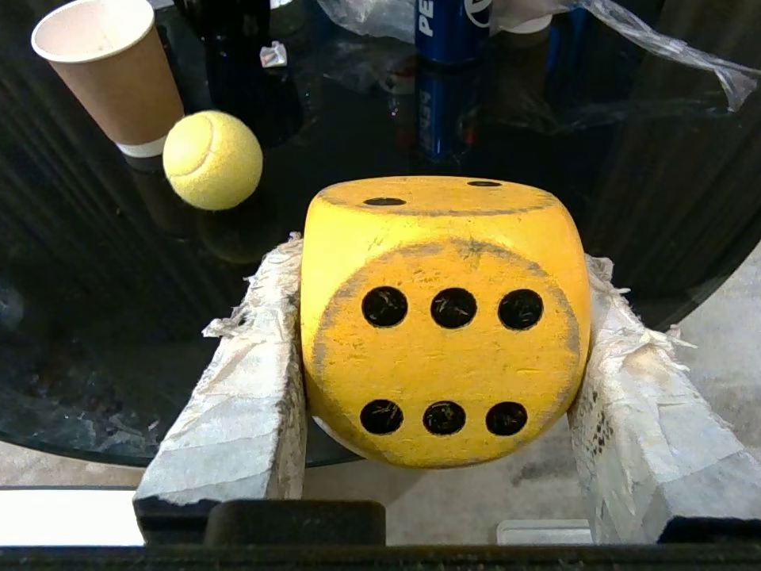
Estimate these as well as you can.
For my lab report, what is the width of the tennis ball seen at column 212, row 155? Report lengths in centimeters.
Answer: about 6.4 cm
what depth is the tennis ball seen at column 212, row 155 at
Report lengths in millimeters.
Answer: about 325 mm
